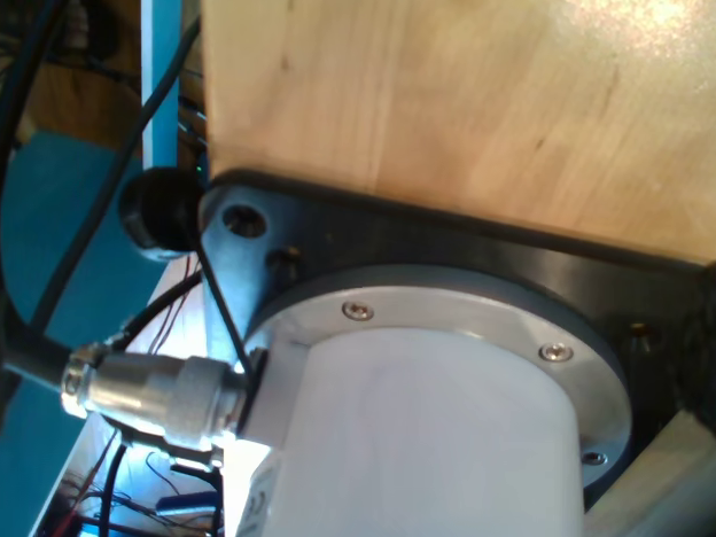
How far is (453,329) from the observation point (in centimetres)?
18.3

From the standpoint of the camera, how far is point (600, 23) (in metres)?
0.140

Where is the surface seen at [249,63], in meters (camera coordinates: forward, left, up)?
(0.161, 0.025, 0.047)

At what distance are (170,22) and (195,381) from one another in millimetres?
1010

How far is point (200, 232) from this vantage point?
196mm

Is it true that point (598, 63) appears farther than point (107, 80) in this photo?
No

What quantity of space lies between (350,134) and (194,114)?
1.168m

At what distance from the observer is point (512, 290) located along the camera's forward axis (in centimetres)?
17.6

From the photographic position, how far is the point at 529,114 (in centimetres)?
15.7

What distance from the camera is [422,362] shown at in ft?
0.575

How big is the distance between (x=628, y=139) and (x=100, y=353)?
0.151 metres

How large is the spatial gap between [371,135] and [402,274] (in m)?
0.035

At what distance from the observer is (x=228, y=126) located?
175 mm

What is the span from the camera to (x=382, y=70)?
15.6cm

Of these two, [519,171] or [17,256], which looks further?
[17,256]

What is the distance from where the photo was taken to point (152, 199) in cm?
19.4

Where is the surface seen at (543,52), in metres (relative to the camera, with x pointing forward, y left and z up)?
(0.147, -0.039, 0.045)

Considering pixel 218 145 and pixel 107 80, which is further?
pixel 107 80

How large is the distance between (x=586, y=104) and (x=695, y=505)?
18.3 centimetres

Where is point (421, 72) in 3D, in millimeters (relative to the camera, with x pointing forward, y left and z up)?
(155, -14, 43)

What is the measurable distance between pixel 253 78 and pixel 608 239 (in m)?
0.097
